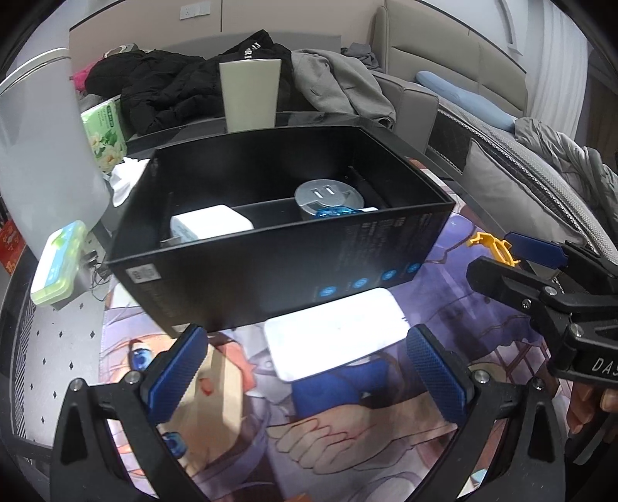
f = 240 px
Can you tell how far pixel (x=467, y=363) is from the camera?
Roughly 123 mm from the viewpoint.

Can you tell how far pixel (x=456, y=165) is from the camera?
Roughly 805 mm from the viewpoint.

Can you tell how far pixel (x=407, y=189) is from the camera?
Roughly 147 mm from the viewpoint.

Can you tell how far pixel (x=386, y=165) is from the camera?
Roughly 163 mm from the viewpoint.

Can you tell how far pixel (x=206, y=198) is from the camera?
Roughly 188 mm from the viewpoint.

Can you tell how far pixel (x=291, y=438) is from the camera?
Roughly 95 mm from the viewpoint.

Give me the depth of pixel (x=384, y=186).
Its depth is about 173 mm.

